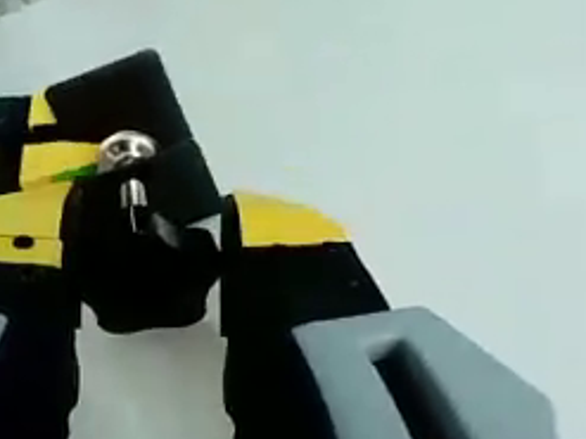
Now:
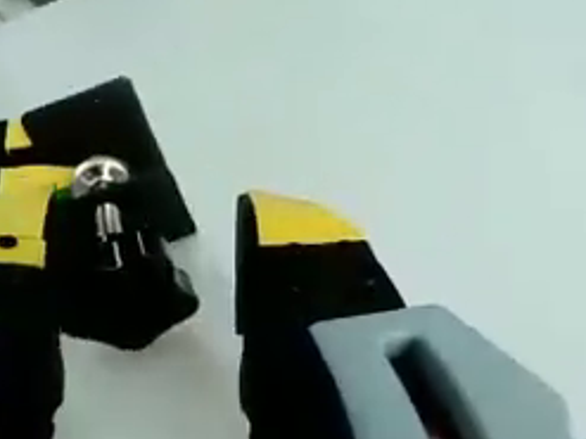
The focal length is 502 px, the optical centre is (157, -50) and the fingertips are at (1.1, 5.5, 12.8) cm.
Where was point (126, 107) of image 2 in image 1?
[153, 81]
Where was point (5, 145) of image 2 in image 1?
[29, 122]
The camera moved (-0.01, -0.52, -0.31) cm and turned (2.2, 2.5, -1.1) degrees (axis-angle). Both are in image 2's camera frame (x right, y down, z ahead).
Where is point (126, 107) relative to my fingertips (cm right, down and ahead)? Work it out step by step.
Match in image 1: (153, 81)
Lens distortion: small
Corrected for the turn = (153, 81) rotated by (-2.2, -2.5, 1.1) degrees = (128, 102)
Parallax in y = 102 - 107 = -5 px, too small to triangulate
Estimated depth ≈ 19.9 cm
Right of the camera ≈ -1.2 cm
Down from the camera ≈ 6.5 cm
Offset = (right, down, depth) - fingertips = (-1.2, 6.5, 19.9) - (1.1, 5.5, 12.8) = (-2.3, 1.0, 7.1) cm
Between the fingers? no
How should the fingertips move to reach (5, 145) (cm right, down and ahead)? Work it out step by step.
Match in image 1: (29, 122)
Lens distortion: too large to triangulate
Estimated depth ≈ 19.8 cm
Right of the camera ≈ -6.5 cm
Down from the camera ≈ 8.4 cm
Offset = (right, down, depth) - fingertips = (-6.5, 8.4, 19.8) - (1.1, 5.5, 12.8) = (-7.6, 2.9, 7.0) cm
Between the fingers? no
